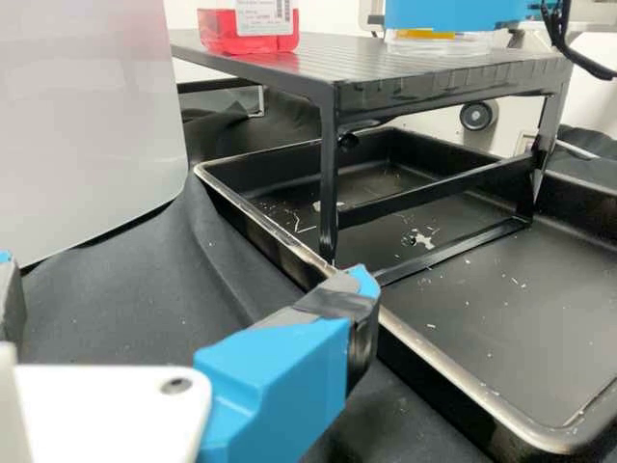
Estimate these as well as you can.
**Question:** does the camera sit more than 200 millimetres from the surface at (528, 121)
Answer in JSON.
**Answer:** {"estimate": true}

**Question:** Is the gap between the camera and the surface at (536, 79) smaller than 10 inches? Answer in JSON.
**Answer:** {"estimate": false}

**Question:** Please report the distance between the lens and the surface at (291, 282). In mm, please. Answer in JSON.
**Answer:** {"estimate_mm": 335}

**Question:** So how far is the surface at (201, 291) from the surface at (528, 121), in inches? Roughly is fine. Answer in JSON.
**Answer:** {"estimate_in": 17}

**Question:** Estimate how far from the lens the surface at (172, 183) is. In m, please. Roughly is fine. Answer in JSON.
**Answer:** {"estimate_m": 0.44}

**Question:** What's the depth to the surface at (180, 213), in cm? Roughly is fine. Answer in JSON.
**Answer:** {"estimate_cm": 42}

